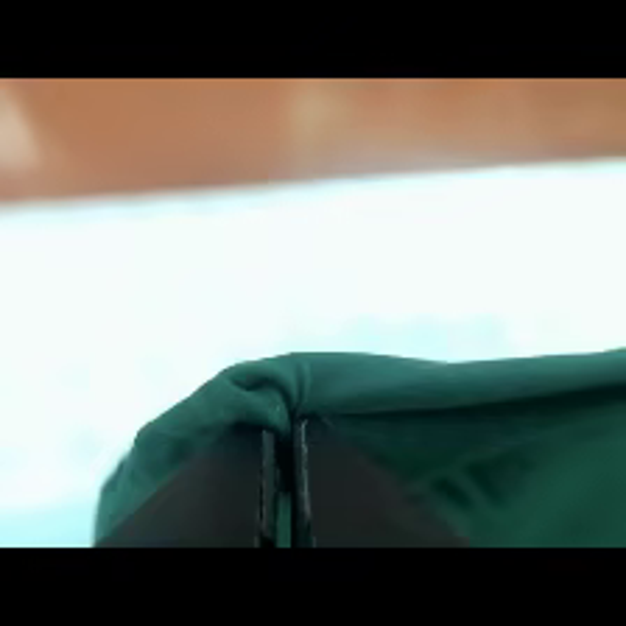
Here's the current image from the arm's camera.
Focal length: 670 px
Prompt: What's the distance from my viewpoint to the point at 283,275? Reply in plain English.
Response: It's 30.6 inches away.

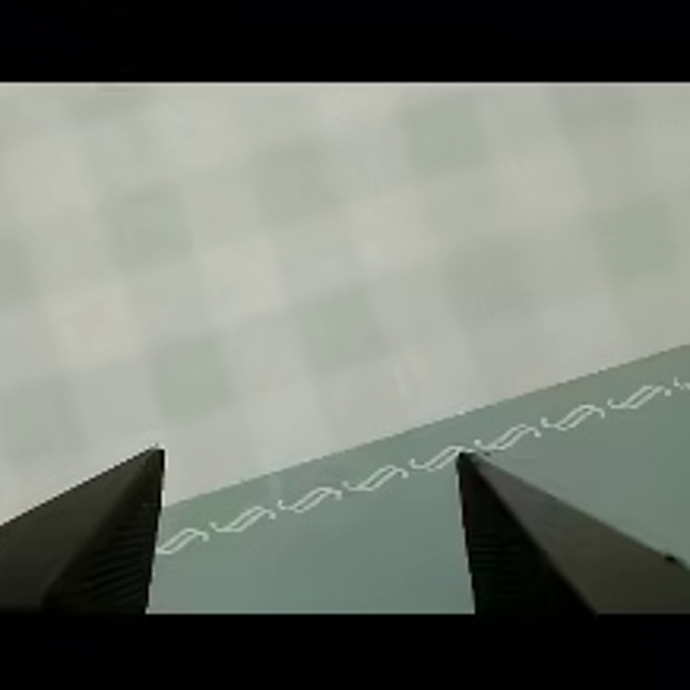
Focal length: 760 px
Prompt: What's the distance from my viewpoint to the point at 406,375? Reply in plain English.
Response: It's 14.8 inches away.

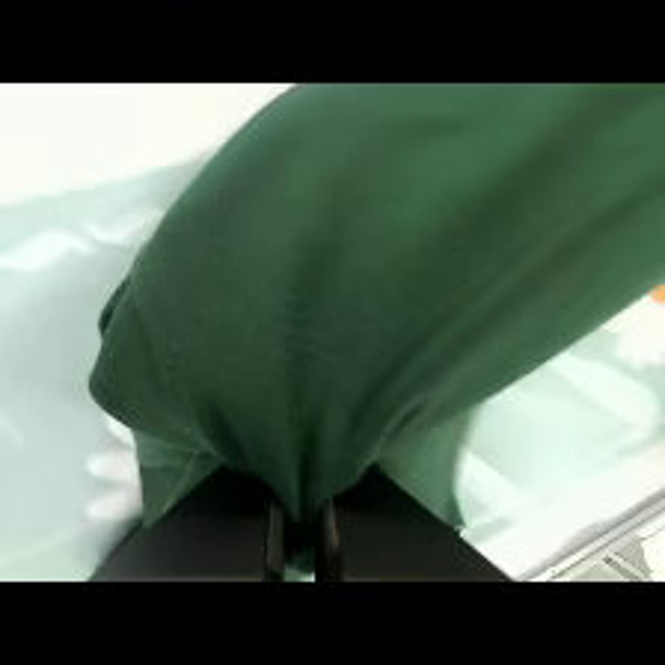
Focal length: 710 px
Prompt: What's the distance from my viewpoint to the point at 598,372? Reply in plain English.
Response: It's 17.3 inches away.

